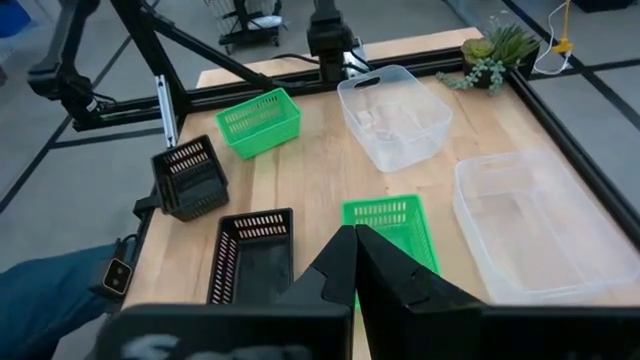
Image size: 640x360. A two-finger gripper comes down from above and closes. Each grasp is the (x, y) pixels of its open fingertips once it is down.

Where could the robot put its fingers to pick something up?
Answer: [[409, 229], [431, 225]]

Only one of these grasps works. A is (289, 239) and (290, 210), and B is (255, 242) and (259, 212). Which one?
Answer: B

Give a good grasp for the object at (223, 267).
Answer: [[209, 251], [245, 246]]

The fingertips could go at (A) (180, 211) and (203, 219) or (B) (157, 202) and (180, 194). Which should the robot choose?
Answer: B

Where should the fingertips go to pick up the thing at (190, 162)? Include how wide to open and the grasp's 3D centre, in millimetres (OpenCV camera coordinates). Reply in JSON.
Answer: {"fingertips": [[157, 202], [179, 189]], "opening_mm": 42, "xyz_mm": [-268, 24, 564]}

